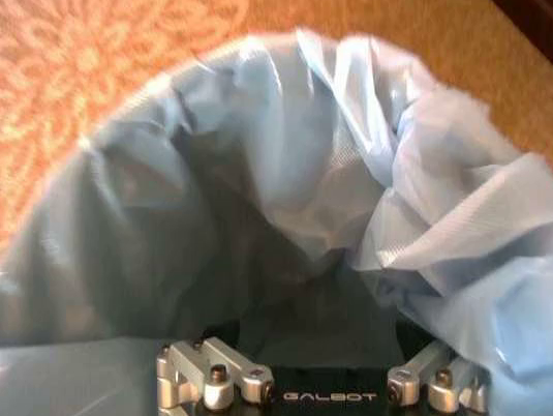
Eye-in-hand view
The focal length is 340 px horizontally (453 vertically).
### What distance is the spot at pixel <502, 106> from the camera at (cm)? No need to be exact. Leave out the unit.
39

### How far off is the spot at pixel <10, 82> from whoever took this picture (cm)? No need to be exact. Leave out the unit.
48

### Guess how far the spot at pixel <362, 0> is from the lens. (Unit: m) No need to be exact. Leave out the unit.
0.45

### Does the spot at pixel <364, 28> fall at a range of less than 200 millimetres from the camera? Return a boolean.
False

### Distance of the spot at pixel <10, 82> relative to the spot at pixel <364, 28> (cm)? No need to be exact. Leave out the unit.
47

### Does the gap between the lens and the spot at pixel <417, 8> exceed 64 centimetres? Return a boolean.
False

